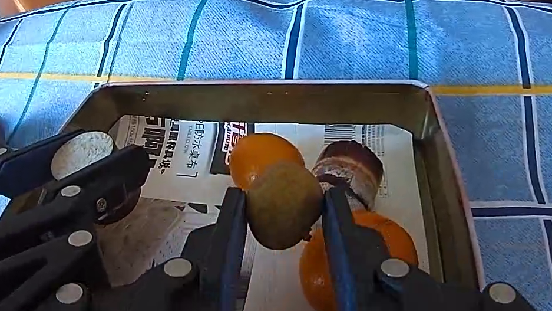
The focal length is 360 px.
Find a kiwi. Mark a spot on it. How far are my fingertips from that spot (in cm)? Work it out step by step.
Where the fingertips would meet: at (283, 204), depth ~ 12.9 cm
Kiwi: at (284, 199), depth ~ 11.2 cm
Forward = object depth - fingertip depth = 11.2 - 12.9 = -1.7 cm
Right of the fingertips ~ 0.0 cm
Down from the fingertips ~ -0.6 cm
Total distance = sqrt(forward**2 + right**2 + down**2) = sqrt((-1.7)**2 + 0.0**2 + (-0.6)**2) = 1.8 cm
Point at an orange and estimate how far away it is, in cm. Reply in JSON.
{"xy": [255, 151], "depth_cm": 17.3}
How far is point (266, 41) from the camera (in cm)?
24.1
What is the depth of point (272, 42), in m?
0.24
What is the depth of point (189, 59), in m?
0.25
